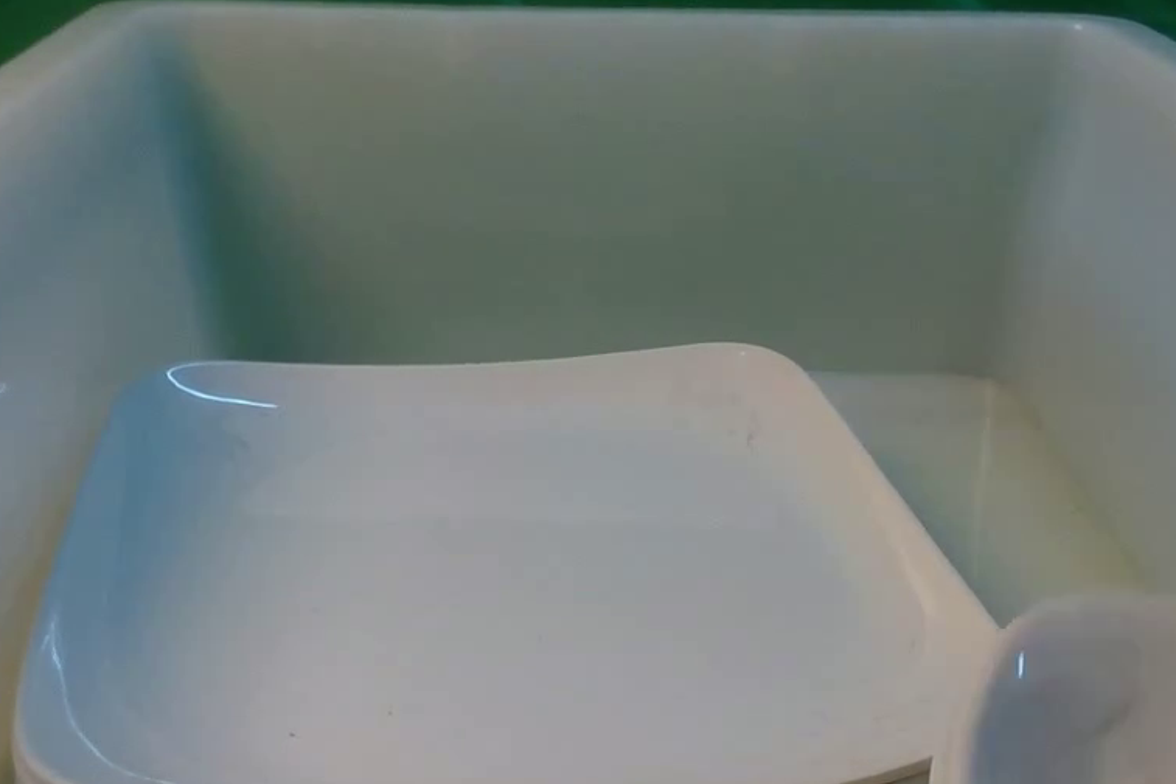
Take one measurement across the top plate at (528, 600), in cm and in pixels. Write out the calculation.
Physical size ≈ 23.4 cm
Edge pixels: (39, 614), (961, 582)
Size in pixels = √((961 - 39)² + (614 - 582)²) = 923 px
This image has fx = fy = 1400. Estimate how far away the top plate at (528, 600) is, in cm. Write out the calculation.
Distance from the camera = focal length · physical size / size in pixels = 1400 · 23.4 / 923 = 35.5 cm
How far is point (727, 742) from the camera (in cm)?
32.9
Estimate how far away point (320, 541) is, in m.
0.41
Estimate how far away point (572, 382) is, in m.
0.50
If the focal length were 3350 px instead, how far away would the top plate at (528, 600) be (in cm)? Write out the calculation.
Distance from the camera = focal length · physical size / size in pixels = 3350 · 23.4 / 923 = 84.9 cm
